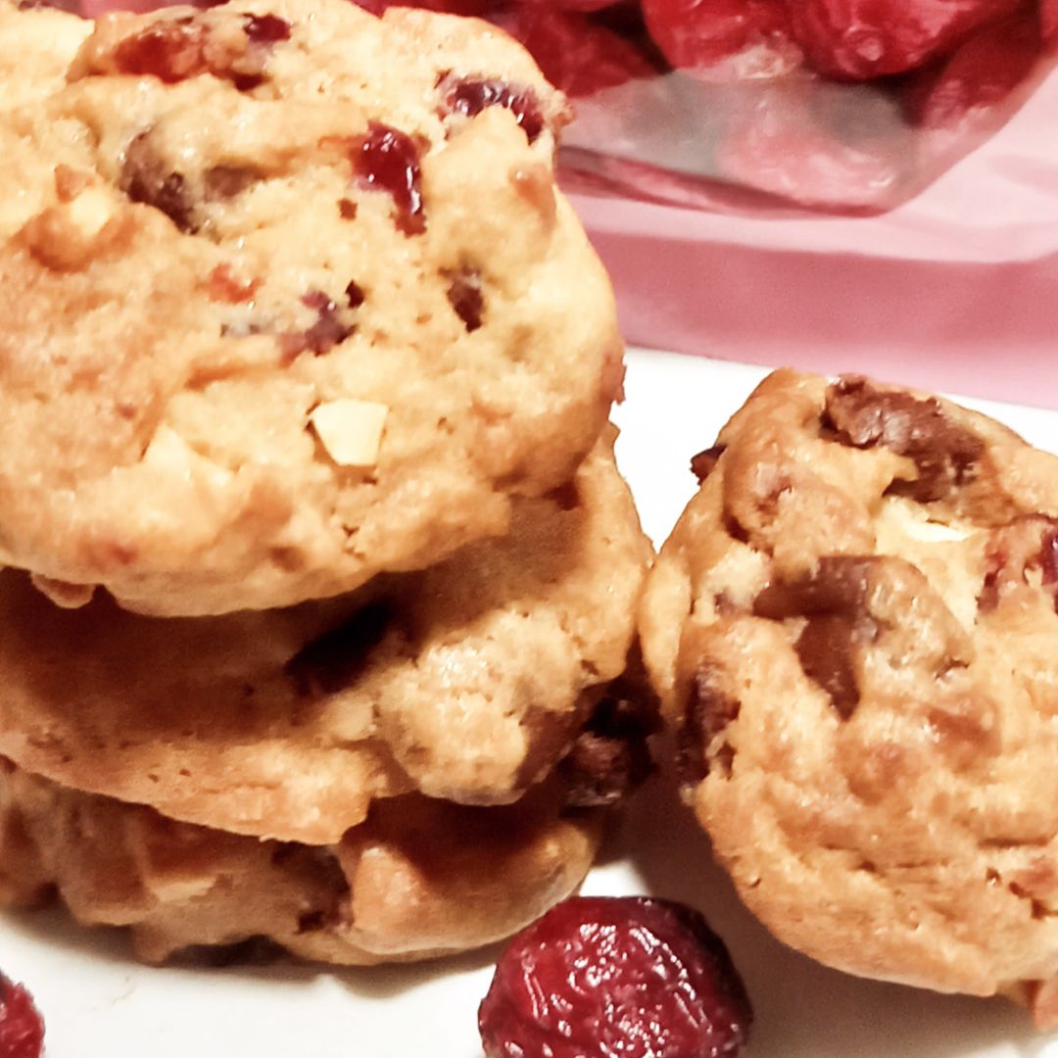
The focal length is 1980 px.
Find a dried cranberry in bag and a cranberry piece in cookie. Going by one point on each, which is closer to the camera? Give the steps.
Dried cranberry in bag: at (978, 75), depth ≈ 16.2 cm
Cranberry piece in cookie: at (493, 96), depth ≈ 13.0 cm
Comparison: 13.0 < 16.2
Closer to the camera: cranberry piece in cookie
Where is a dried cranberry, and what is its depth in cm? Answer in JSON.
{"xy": [805, 156], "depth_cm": 16.9}
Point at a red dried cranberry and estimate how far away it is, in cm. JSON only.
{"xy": [576, 49], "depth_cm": 16.7}
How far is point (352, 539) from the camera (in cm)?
12.0
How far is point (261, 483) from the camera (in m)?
0.117
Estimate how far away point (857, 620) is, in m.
0.126
